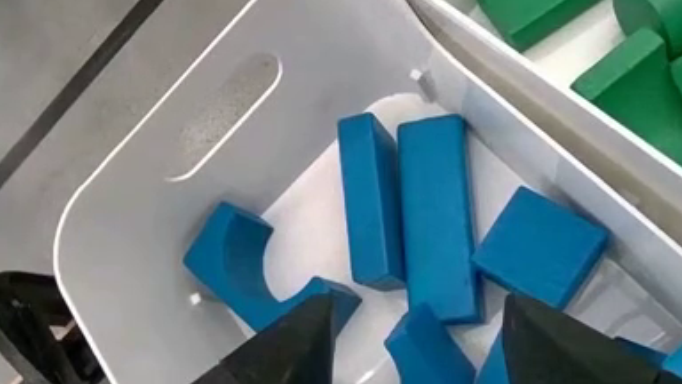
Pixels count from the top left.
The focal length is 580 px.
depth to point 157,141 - 191 millimeters
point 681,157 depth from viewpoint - 182 millimeters
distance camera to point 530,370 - 88 millimeters
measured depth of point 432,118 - 212 millimeters
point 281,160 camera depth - 229 millimeters
